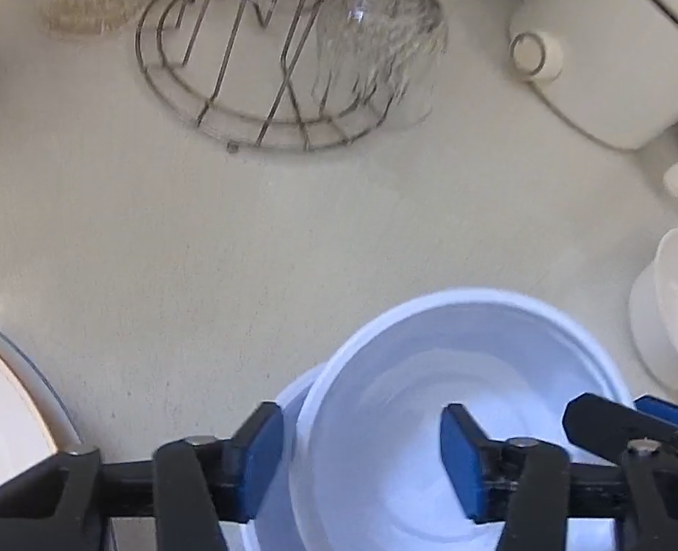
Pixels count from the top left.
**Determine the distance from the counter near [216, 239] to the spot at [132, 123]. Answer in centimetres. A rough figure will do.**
8 cm.

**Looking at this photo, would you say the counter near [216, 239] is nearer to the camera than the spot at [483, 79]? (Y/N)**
Y.

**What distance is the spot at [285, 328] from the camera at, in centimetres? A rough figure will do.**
25 cm.

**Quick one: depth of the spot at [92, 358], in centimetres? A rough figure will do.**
22 cm.

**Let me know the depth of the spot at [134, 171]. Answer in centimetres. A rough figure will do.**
26 cm.

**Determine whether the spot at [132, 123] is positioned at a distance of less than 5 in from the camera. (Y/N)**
N.

